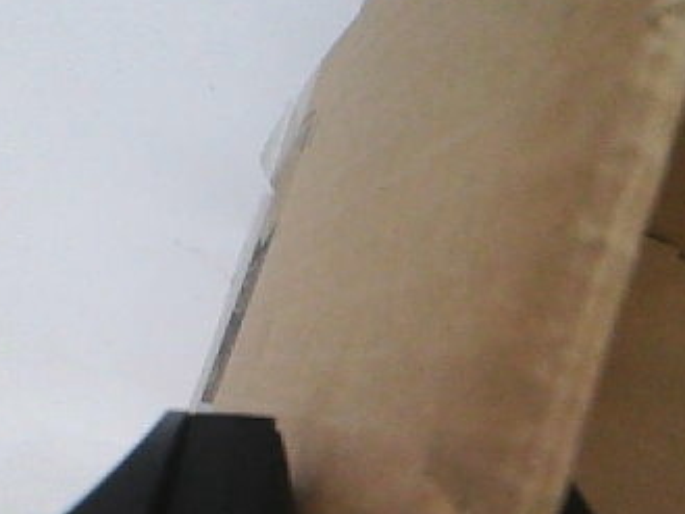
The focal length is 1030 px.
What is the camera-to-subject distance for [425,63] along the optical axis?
134 mm

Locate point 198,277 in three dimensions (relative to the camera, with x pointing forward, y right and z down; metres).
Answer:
(0.423, -0.059, 0.009)

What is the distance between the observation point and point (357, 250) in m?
0.130

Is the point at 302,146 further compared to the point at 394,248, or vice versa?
the point at 302,146

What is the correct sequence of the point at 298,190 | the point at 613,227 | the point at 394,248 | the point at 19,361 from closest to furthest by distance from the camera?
the point at 613,227 < the point at 394,248 < the point at 298,190 < the point at 19,361

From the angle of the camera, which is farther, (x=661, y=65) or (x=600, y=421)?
(x=600, y=421)

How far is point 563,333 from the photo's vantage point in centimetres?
6.8

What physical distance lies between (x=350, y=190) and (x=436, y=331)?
0.220 feet

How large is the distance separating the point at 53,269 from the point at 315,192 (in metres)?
0.220

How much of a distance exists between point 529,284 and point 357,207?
2.72 inches

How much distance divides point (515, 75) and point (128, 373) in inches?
12.80

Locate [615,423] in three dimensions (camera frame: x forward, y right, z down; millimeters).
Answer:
(350, 93, 57)

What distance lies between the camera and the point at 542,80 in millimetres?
87

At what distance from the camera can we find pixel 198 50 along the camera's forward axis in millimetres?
457

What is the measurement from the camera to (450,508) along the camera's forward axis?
7.3cm

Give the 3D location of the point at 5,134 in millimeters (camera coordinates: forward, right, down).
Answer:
(406, -132, -48)

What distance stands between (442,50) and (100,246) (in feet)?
0.995

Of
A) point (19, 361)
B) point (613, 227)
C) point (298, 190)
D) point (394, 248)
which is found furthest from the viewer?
point (19, 361)

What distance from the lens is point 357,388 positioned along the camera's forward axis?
10.3 cm

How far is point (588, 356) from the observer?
0.067 meters

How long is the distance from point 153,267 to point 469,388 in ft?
1.154

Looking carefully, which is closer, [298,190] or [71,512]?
[71,512]

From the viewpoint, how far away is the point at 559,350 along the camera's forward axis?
0.223ft
